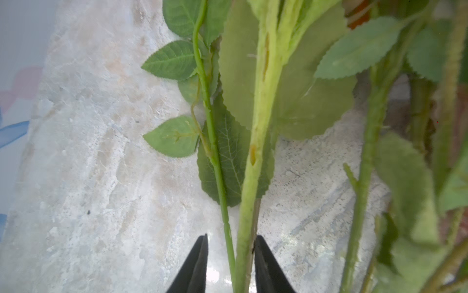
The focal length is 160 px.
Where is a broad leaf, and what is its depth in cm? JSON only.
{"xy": [173, 138], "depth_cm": 14.0}
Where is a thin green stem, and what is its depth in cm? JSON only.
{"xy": [207, 103], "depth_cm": 12.4}
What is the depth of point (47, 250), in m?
0.152
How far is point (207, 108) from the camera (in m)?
0.124
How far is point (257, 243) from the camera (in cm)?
8.4
